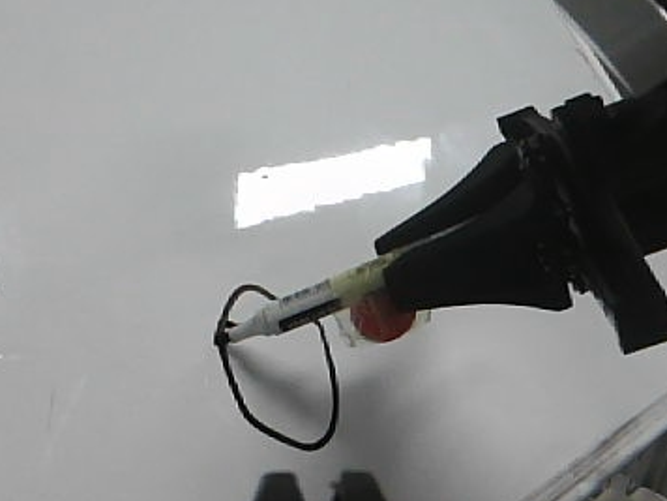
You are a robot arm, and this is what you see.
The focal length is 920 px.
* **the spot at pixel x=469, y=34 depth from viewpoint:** 28.7 in
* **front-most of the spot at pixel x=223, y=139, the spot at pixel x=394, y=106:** The spot at pixel x=223, y=139
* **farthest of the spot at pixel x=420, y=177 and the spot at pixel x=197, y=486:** The spot at pixel x=420, y=177
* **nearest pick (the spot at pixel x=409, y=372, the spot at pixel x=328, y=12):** The spot at pixel x=409, y=372
